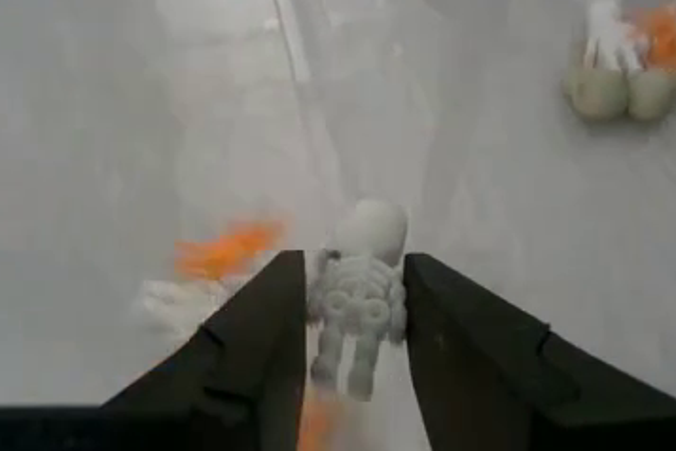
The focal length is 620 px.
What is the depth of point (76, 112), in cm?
20.6
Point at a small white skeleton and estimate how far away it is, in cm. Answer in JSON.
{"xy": [356, 290], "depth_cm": 10.3}
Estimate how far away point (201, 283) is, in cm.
15.6
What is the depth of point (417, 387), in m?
0.096
